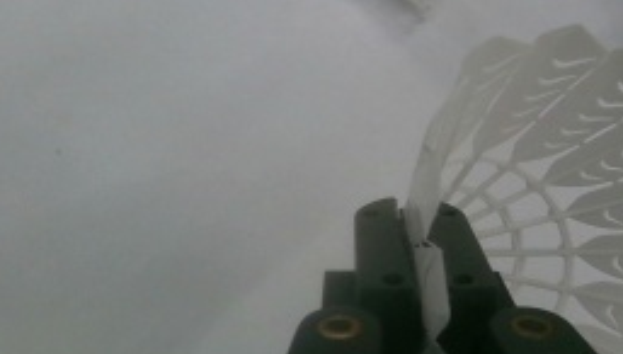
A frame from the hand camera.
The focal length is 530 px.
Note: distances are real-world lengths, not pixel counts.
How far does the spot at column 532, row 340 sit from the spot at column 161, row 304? 0.142 m
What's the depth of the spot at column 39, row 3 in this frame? 0.233 m
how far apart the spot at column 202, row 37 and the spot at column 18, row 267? 0.122 m
